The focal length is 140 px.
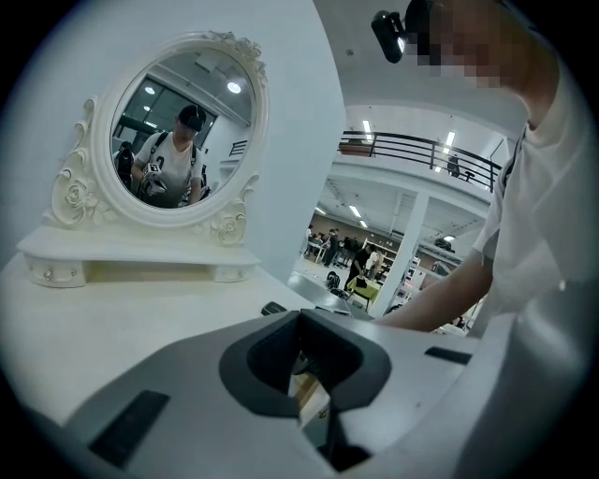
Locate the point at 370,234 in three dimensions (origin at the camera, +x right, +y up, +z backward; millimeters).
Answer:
(2523, 205, -4659)

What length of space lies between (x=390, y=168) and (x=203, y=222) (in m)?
2.76

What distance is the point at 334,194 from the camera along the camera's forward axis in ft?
12.60

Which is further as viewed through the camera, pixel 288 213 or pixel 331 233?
pixel 331 233

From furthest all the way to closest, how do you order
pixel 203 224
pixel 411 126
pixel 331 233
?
pixel 331 233 > pixel 411 126 > pixel 203 224

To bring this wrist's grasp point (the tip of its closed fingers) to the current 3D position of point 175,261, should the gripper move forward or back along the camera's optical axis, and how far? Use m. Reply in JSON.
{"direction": "forward", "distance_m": 0.197}

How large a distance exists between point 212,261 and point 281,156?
1.735ft

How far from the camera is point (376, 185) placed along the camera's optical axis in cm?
240.8

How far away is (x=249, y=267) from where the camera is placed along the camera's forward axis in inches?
20.52

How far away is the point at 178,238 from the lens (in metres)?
0.38

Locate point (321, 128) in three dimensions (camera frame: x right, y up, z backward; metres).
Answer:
(0.143, 0.690, -0.736)

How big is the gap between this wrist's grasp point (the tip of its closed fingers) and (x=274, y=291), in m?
0.48

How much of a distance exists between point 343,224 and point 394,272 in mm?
3071

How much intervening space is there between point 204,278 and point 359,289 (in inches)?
124.37

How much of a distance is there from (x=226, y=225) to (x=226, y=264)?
15.7cm

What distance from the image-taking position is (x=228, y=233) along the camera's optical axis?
0.53m

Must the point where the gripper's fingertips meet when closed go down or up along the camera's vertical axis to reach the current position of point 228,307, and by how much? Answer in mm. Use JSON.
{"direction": "down", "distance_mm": 138}

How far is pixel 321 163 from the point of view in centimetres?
87.9

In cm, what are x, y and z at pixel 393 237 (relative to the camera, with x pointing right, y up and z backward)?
(327.0, 10.4, -433.4)

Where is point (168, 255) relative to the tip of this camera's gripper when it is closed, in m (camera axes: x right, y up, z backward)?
(-0.355, 0.011, -0.191)

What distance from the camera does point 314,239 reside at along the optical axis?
194.78 inches

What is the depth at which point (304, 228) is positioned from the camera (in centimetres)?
99.8

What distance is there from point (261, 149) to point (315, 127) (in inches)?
17.16

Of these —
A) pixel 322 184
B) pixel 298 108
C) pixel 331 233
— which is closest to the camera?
pixel 298 108

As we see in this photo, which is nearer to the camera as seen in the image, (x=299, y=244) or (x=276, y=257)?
(x=276, y=257)

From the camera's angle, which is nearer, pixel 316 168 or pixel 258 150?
pixel 258 150

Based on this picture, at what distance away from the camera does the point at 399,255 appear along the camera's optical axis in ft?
6.66
